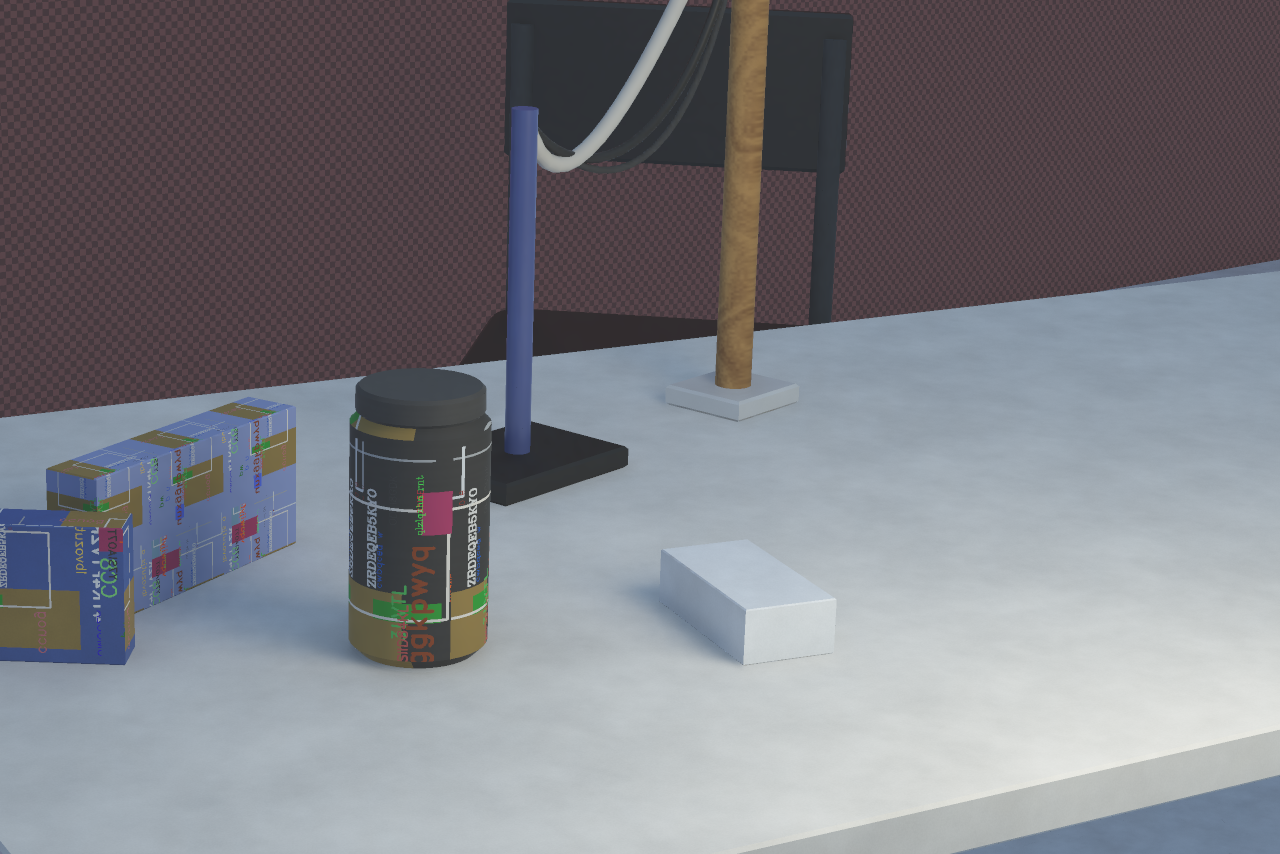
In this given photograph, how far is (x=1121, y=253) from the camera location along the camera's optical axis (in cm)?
564.2

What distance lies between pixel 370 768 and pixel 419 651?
129 mm

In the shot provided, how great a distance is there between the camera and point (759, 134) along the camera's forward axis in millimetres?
1886

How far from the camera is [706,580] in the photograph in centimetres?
148.4

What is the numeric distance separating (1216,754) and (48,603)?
0.61 meters

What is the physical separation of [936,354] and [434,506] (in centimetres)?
79.1

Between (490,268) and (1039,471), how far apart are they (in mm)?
2851

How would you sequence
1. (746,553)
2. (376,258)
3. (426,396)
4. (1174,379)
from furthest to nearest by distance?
(376,258) → (1174,379) → (746,553) → (426,396)

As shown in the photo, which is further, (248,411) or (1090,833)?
(1090,833)

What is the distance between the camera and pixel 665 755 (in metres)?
1.33

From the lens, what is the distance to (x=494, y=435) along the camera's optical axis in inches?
70.85

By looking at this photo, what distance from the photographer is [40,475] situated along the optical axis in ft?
5.68

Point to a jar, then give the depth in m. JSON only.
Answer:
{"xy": [419, 517], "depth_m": 1.401}

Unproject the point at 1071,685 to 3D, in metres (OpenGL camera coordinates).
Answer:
(0.231, -0.138, -1.440)

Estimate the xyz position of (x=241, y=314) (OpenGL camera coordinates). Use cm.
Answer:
(-63.8, 18.0, -430.7)

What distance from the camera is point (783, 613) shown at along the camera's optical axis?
145.2 cm

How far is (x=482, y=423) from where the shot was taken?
4.640ft

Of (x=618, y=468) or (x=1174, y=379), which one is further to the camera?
(x=1174, y=379)
